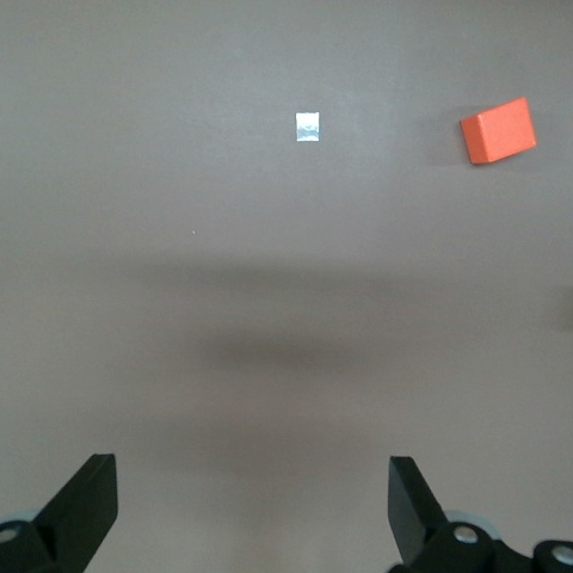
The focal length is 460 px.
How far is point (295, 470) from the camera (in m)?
0.606
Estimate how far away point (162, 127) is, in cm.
50.1
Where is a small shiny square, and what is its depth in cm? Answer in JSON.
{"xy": [307, 122], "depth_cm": 49.7}
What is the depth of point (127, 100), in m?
0.495
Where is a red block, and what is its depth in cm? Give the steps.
Pixel: (500, 131)
Edge pixels: (491, 108), (507, 156)
Apparent span = √((507 − 491)² + (156 − 108)²) = 51 px
Actual span ≈ 4.9 cm
Distance from the camera = focal length × actual span / apparent span = 460 × 4.9 / 51 = 44.2 cm
